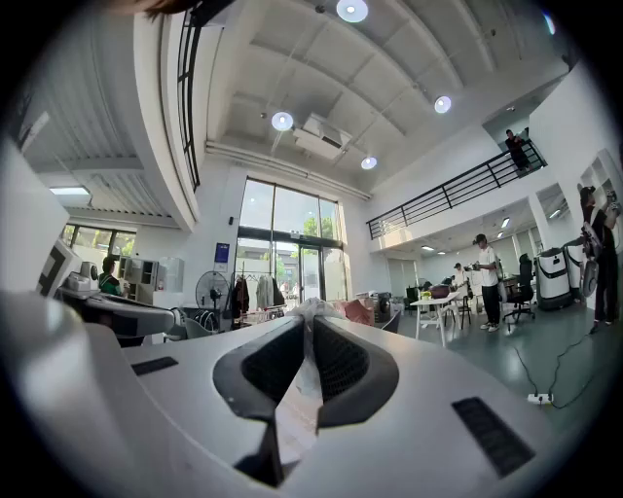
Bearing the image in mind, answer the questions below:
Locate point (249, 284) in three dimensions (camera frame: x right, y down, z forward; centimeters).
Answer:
(-148.6, 89.8, 334.9)

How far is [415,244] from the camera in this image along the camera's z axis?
444.8 cm

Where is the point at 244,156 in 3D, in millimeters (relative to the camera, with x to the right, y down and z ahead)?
(-1856, -2541, 3536)

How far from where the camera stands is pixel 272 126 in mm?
3679

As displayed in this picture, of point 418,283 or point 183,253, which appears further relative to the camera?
point 418,283

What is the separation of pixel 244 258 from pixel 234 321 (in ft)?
4.948

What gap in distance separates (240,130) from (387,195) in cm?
546.3

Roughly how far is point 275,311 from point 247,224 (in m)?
2.539

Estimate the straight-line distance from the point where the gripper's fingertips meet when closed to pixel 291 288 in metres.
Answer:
4.043

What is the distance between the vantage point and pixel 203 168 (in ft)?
10.515

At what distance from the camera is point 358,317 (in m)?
2.824

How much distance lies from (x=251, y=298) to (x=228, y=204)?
2.389 metres

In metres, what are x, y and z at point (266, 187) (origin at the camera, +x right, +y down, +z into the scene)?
(-1.405, -1.865, 4.299)

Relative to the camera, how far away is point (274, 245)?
4.006 m

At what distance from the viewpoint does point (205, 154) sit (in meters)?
3.218

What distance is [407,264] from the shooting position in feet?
21.386

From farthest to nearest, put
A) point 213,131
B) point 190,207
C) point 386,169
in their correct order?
point 386,169
point 213,131
point 190,207

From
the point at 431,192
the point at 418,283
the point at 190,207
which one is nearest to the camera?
the point at 190,207

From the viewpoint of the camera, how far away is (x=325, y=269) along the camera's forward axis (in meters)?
4.621

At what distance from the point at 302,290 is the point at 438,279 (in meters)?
6.251

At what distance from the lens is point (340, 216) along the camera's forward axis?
5.352 metres

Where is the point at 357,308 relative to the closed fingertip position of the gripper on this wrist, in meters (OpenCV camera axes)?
(0.955, 1.214, 2.731)

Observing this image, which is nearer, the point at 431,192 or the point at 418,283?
the point at 431,192

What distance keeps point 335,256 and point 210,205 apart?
13.013ft

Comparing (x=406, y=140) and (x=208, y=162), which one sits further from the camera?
(x=406, y=140)

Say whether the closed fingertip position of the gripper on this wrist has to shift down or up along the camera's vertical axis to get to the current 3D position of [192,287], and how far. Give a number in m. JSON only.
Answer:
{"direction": "down", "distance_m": 0.793}

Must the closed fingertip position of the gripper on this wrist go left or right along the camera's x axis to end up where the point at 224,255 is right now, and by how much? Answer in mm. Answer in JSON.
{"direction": "left", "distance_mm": 1960}
